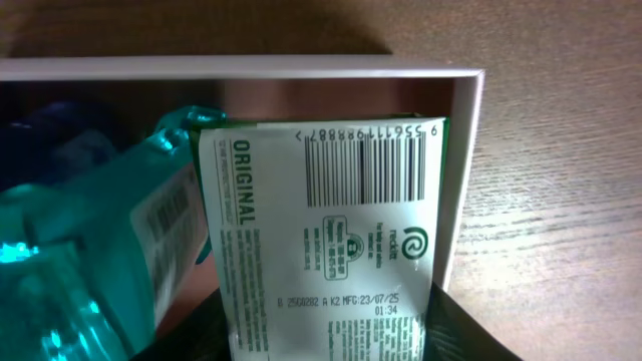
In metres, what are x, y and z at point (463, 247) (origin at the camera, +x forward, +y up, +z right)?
(0.204, -0.043, 0.092)

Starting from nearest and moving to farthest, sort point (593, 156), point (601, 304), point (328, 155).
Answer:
1. point (328, 155)
2. point (593, 156)
3. point (601, 304)

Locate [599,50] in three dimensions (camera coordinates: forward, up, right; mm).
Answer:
(159, 64, 139)

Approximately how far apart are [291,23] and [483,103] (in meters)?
0.106

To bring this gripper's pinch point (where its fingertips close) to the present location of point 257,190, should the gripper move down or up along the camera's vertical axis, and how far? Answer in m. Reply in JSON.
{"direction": "up", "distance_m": 0.033}

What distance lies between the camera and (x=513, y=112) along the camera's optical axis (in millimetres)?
171

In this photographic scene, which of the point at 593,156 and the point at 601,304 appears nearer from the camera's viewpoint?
the point at 593,156

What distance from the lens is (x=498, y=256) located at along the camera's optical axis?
207 mm

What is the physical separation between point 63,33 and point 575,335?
36.9 centimetres

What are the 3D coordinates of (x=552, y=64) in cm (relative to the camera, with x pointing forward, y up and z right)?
(16.2, 5.8, 11.8)

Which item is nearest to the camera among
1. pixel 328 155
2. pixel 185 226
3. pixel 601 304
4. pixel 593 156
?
pixel 328 155

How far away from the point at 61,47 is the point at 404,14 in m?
0.166

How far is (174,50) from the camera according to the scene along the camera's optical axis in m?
0.157

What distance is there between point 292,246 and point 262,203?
0.011 m

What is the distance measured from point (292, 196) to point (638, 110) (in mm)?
208

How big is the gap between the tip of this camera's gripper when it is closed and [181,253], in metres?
0.049

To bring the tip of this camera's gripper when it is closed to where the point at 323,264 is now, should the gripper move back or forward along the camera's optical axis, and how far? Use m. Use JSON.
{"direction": "back", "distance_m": 0.024}

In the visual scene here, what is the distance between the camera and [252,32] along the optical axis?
0.508 ft

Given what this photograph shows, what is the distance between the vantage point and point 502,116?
0.172 m

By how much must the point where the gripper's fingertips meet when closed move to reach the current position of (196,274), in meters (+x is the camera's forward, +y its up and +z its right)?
(0.112, -0.026, -0.077)

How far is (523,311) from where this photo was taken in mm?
226

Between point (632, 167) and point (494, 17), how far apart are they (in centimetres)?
12.3

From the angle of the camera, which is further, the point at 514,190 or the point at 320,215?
the point at 514,190

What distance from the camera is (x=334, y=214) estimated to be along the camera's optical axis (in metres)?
0.068

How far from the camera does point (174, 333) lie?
0.210 ft

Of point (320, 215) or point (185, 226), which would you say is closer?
point (320, 215)

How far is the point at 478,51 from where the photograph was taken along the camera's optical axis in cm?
15.9
